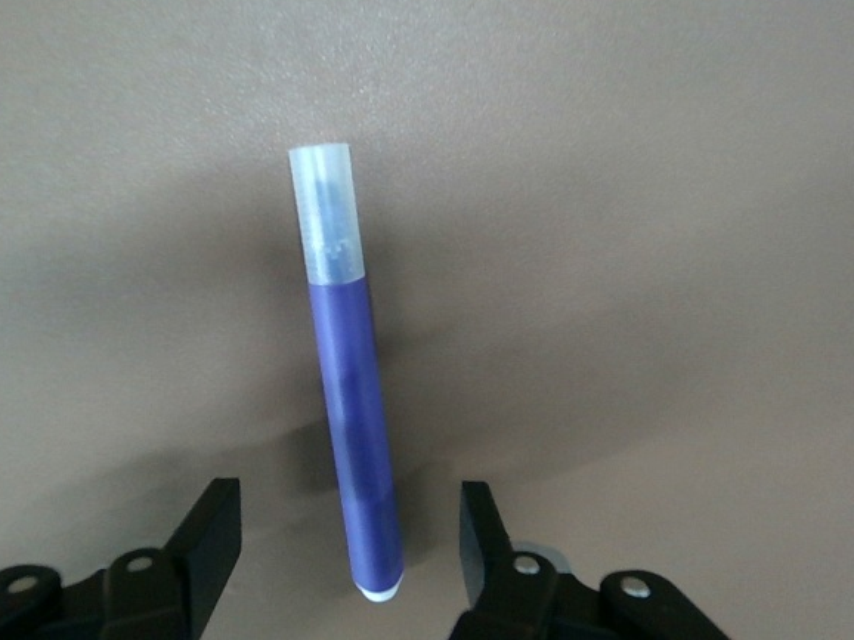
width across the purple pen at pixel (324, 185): 1.5 cm
